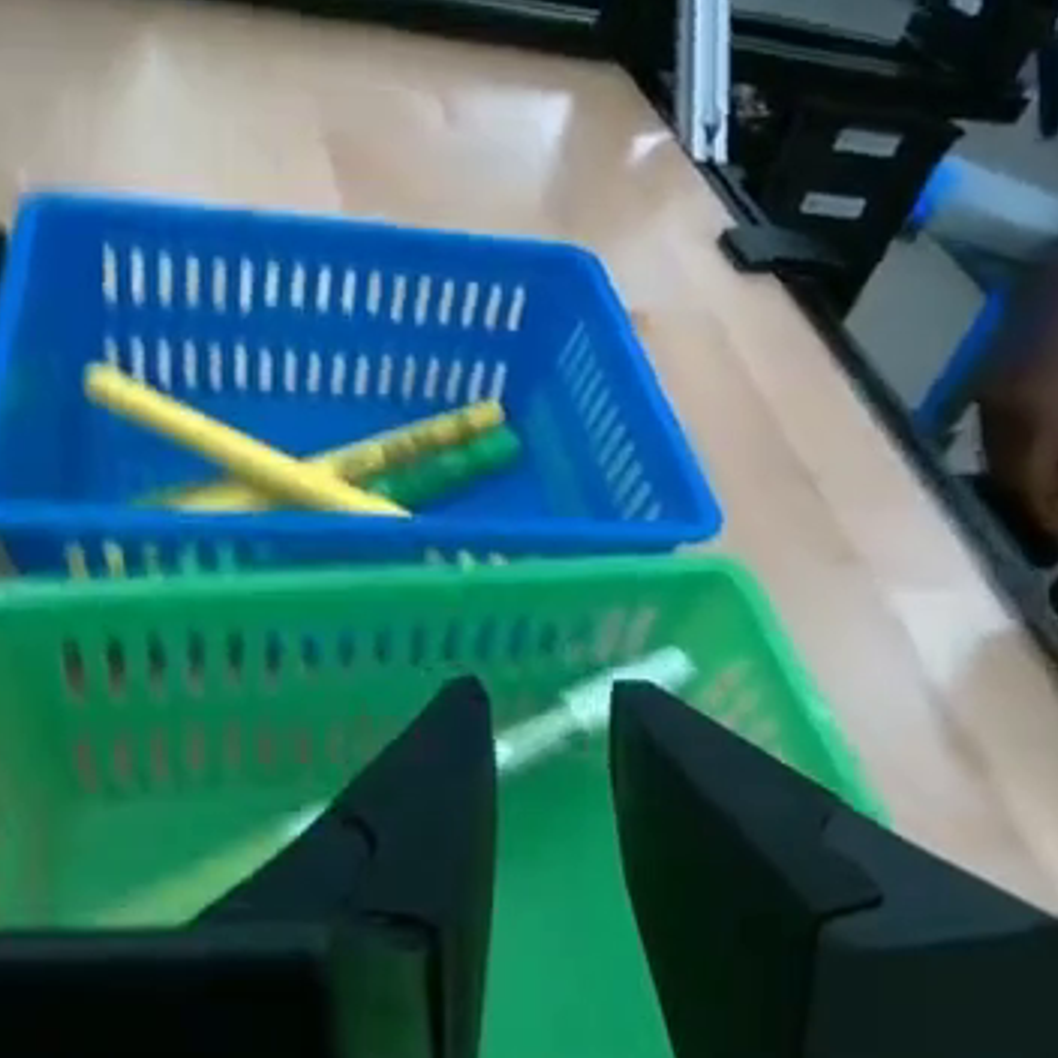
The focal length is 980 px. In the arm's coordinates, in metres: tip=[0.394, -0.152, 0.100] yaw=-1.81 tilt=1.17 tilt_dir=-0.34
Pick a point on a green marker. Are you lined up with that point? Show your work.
Green marker: pixel (584, 719)
Going straight down, the gripper lands at: (389, 1039)
Gap right in the picture: about 0.036 m
Gap up in the picture: about 0.060 m
Picture right, in the arm's axes = (cos(yaw), sin(yaw)) = (cos(-1.81), sin(-1.81)) = (-0.237, -0.972)
Picture up, in the arm's axes = (-sin(yaw), cos(yaw)) = (0.972, -0.237)
Move = gap right * picture right + gap up * picture up = 0.036 * (-0.237, -0.972) + 0.060 * (0.972, -0.237) = (0.050, -0.049) m
New position = tip + move = (0.394, -0.152) + (0.050, -0.049) = (0.444, -0.201) m
Distance to move = sqrt(0.050^2 + (-0.049)^2) = 0.070 m
Lined up (within 0.02 m)? 0.070 >= 0.02, so no
